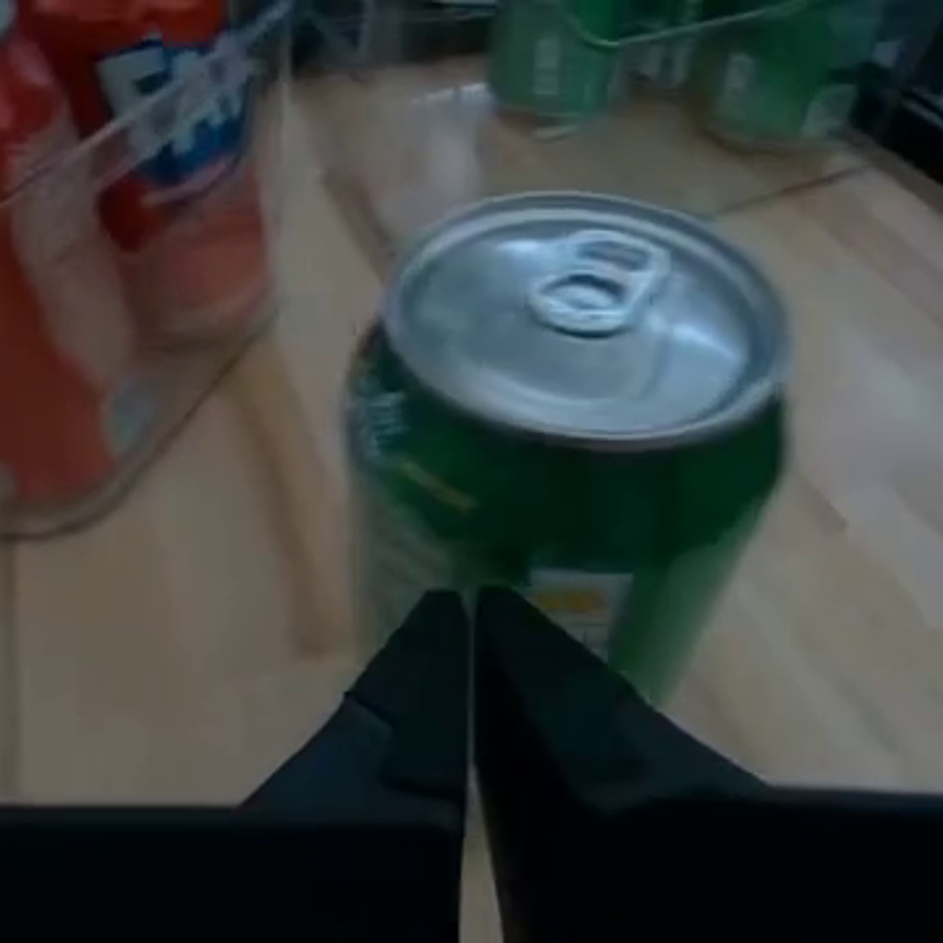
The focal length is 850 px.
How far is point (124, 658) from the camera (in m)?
0.221
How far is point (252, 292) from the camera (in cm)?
29.1
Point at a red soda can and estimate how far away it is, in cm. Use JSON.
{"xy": [121, 43], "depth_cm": 21.5}
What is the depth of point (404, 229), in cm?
35.1
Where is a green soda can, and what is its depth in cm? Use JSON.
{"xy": [569, 420], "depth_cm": 10.5}
